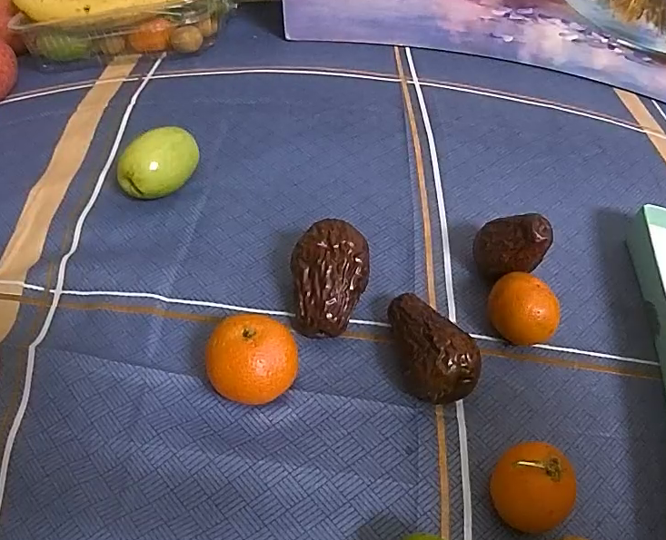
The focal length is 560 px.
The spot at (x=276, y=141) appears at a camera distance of 13.7 in.
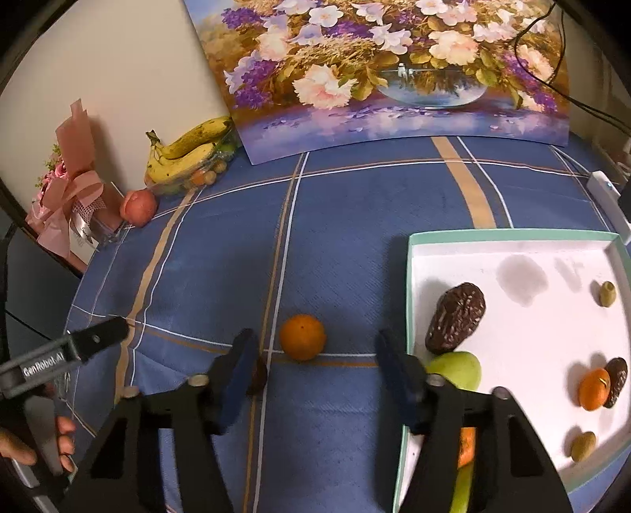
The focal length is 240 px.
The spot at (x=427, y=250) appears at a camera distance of 7.5 in.
